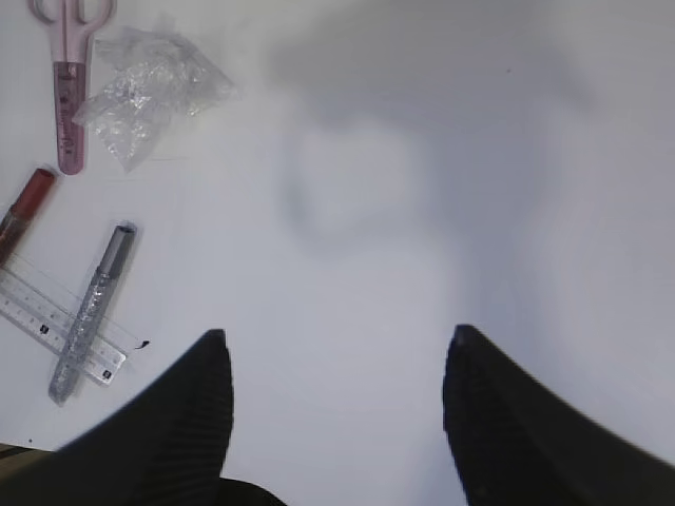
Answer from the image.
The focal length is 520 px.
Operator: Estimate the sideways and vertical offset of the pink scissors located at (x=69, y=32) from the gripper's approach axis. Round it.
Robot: 16 cm to the left, 5 cm up
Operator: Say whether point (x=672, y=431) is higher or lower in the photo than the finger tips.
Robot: lower
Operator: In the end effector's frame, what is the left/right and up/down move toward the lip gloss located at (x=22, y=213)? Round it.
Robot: 19 cm to the left, 5 cm down
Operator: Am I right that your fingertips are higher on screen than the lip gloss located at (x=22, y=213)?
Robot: no
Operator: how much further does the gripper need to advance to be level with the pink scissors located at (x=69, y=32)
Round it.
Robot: approximately 25 cm
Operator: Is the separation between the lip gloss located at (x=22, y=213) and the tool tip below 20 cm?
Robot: no
